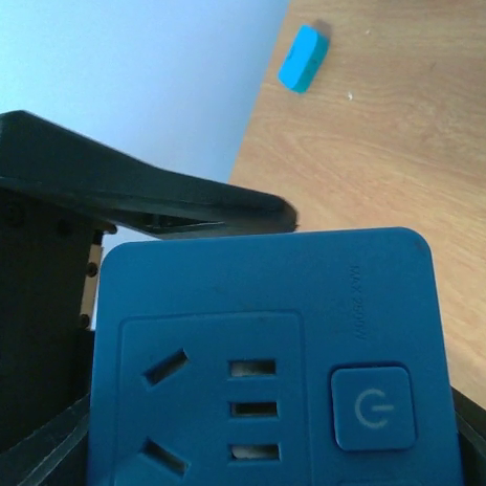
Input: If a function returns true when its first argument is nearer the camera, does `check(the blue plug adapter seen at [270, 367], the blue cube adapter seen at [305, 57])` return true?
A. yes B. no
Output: A.
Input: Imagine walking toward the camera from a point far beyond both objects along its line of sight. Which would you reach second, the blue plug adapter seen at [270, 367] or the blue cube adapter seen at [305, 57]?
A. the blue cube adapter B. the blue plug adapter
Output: B.
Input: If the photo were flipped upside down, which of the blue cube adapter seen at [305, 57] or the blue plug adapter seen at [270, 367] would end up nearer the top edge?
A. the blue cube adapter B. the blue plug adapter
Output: B.
